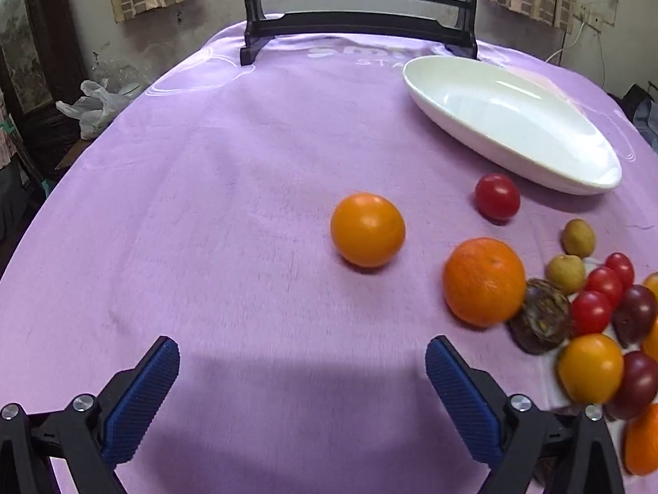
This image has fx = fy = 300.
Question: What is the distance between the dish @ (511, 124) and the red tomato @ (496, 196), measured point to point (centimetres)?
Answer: They're about 15.8 cm apart.

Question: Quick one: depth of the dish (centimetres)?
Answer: Close to 23.4 cm.

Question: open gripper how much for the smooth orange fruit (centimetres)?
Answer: About 3.8 cm.

